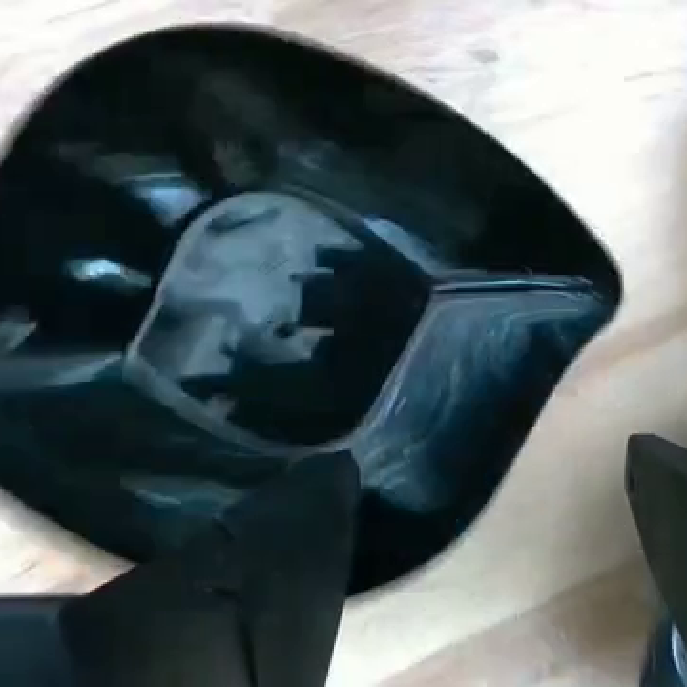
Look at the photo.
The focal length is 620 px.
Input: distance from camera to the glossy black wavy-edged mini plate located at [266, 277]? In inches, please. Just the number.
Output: 4.9
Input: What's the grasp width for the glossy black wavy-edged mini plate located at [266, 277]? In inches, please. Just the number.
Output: 4.7
